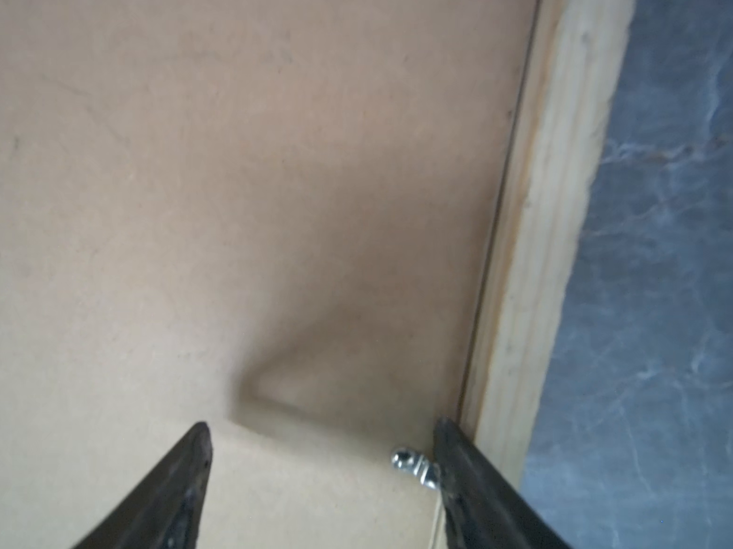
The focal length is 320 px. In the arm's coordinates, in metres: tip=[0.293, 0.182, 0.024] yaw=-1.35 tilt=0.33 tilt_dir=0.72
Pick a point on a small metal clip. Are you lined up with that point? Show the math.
Small metal clip: pixel (411, 462)
Where the gripper would land: (323, 422)
Gap right in the image ≈ 0.027 m
Gap up in the image ≈ -0.010 m
Image right, in the arm's axes = (cos(yaw), sin(yaw)) = (cos(-1.35), sin(-1.35)) = (0.219, -0.976)
Image up, in the arm's axes = (-sin(yaw), cos(yaw)) = (0.976, 0.219)
Move = gap right × image right + gap up × image up = 0.027 × (0.219, -0.976) + (-0.010) × (0.976, 0.219) = (-0.004, -0.029) m
Target = tip + move = (0.293, 0.182) + (-0.004, -0.029) = (0.289, 0.153) m
Length of the move = √((-0.004)² + (-0.029)²) = 0.029 m
Lined up (within 0.02 m)? 0.029 ≥ 0.02, so no
